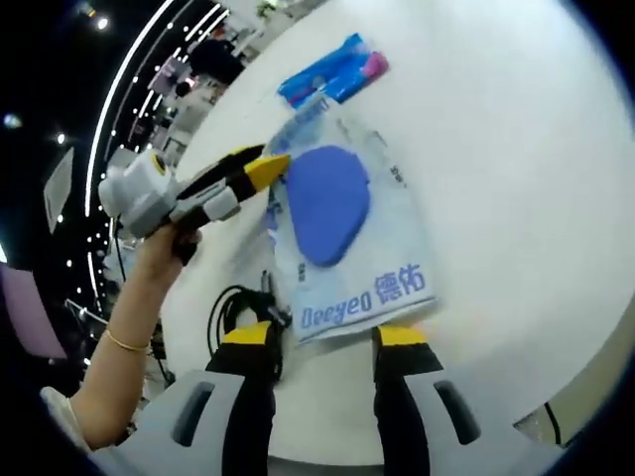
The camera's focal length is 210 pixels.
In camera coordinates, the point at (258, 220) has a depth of 23.2 cm.
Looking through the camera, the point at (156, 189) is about 14.0 cm away.
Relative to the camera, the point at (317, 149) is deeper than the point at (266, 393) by 10.9 cm.
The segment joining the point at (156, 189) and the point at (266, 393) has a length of 17.7 cm.
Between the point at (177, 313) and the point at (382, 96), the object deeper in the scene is the point at (177, 313).
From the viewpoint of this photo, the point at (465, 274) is 9.7 cm away.
